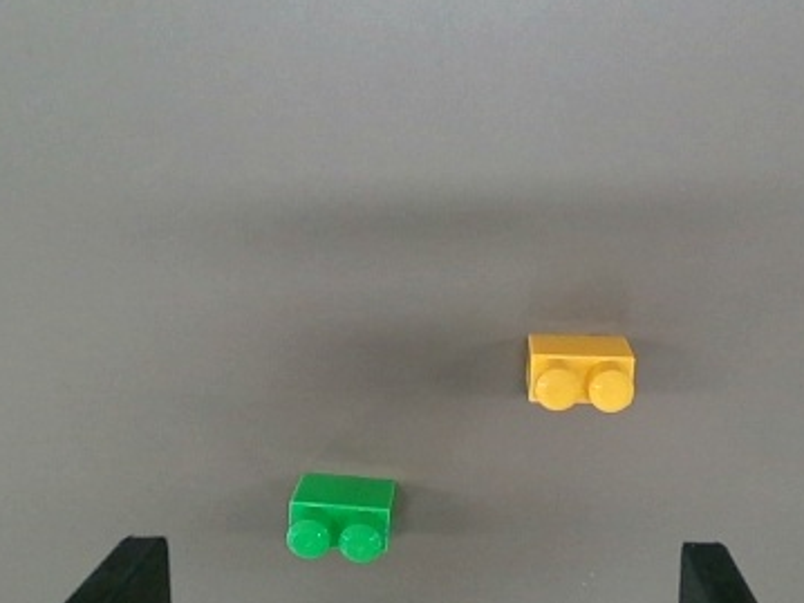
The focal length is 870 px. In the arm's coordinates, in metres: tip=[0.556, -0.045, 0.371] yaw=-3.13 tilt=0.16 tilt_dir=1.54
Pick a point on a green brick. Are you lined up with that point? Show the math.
Green brick: pixel (346, 516)
Going straight down, the gripper lands at: (470, 181)
Gap right in the picture: about -0.082 m
Gap up in the picture: about -0.202 m
Picture right, in the arm's axes = (cos(yaw), sin(yaw)) = (cos(-3.13), sin(-3.13)) = (-1.000, -0.012)
Picture up, in the arm's axes = (-sin(yaw), cos(yaw)) = (0.012, -1.000)
Move = gap right * picture right + gap up * picture up = -0.082 * (-1.000, -0.012) + (-0.202) * (0.012, -1.000) = (0.080, 0.203) m
Goal = tip + move = (0.556, -0.045) + (0.080, 0.203) = (0.636, 0.158) m
Distance to move = sqrt(0.080^2 + 0.203^2) = 0.218 m
Lined up (within 0.02 m)? 0.218 >= 0.02, so no
